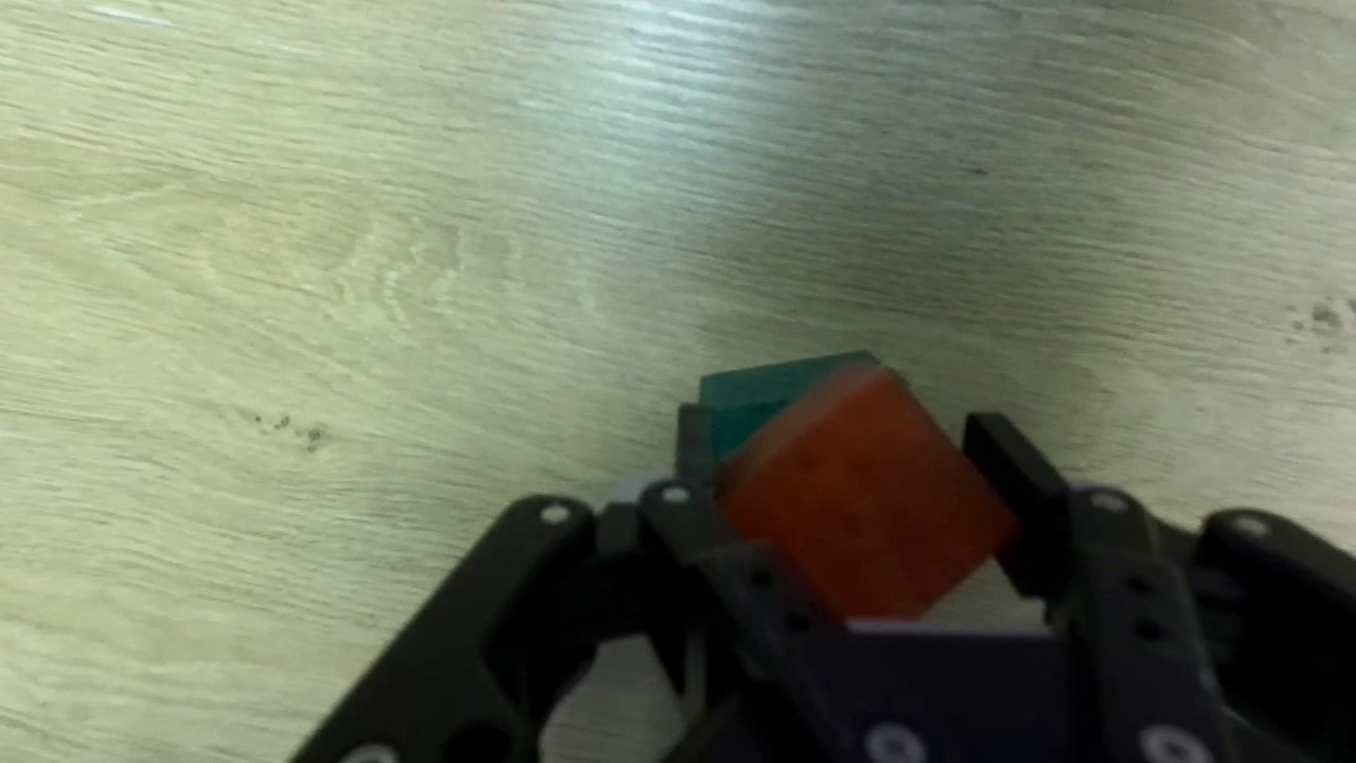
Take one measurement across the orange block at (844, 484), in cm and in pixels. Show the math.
True size ≈ 4.4 cm
Edges: (783, 411), (939, 598)
Size in the image = sqrt((939 - 783)^2 + (598 - 411)^2) = 244 px
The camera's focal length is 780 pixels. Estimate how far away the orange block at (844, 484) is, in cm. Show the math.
Depth = focal length * true size / size in the image = 780 * 4.4 / 244 = 14.1 cm
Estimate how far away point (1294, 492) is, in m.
0.229
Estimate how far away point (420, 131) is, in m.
0.220
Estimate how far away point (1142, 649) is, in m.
0.084
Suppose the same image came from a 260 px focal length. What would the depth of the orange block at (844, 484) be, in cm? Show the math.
Depth = focal length * true size / size in the image = 260 * 4.4 / 244 = 4.7 cm
